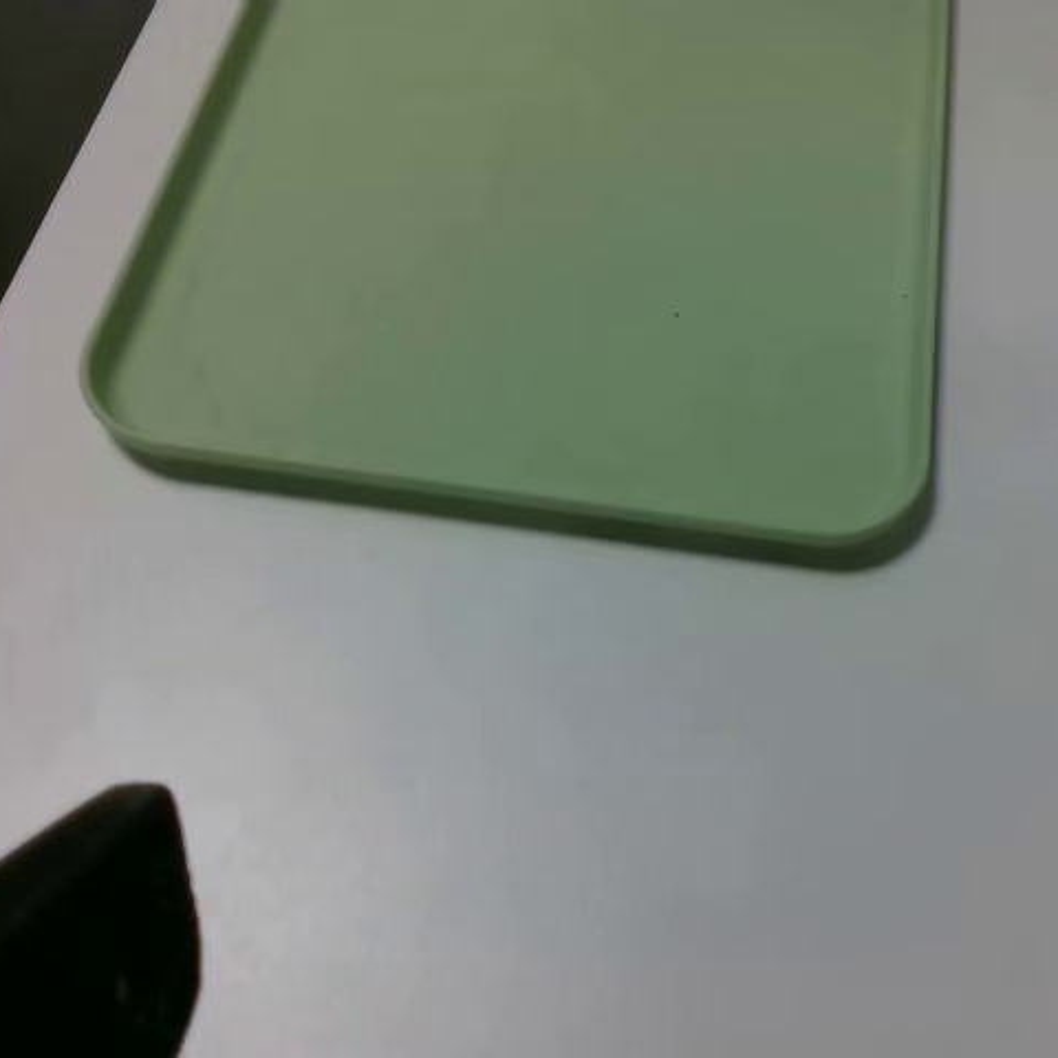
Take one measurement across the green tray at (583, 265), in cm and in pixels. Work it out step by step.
True size ≈ 26.8 cm
Opposite edges: (138, 248), (937, 284)
Size in pixels = √((937 − 138)² + (284 − 248)²) = 800 px
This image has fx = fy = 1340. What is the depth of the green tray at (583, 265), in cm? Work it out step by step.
Distance = focal length × true size / size in pixels = 1340 × 26.8 / 800 = 44.9 cm
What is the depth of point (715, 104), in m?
0.508
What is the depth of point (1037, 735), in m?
0.380
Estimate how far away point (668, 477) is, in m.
0.416
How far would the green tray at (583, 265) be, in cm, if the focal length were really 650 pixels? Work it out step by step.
Distance = focal length × true size / size in pixels = 650 × 26.8 / 800 = 21.8 cm
